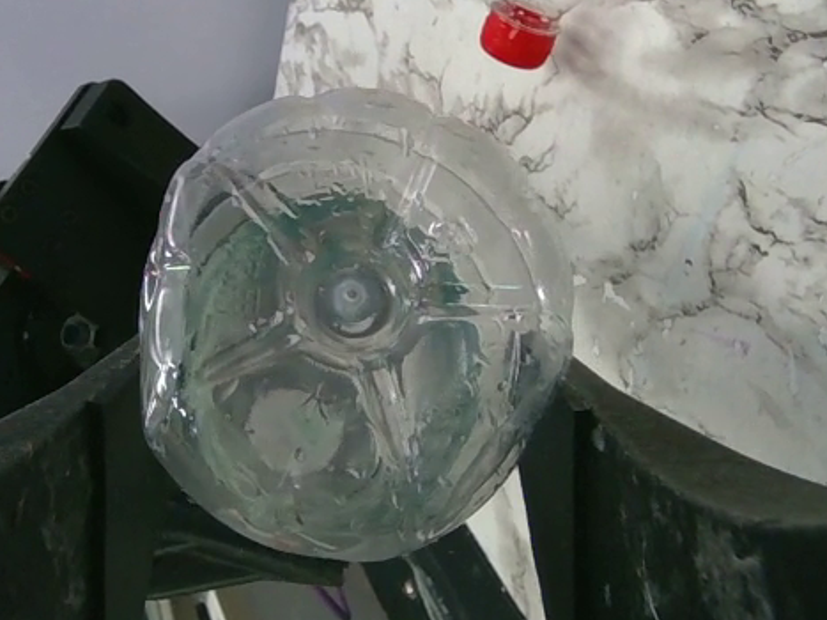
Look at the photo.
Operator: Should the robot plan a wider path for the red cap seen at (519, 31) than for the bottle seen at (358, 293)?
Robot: No
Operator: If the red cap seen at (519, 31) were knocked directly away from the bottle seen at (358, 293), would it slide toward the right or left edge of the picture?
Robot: Right
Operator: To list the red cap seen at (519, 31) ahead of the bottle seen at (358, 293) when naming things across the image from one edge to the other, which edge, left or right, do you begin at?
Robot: Right
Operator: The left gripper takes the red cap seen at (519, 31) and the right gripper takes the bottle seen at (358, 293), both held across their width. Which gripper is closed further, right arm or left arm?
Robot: Left arm
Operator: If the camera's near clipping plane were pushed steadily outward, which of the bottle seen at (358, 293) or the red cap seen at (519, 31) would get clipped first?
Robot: The bottle
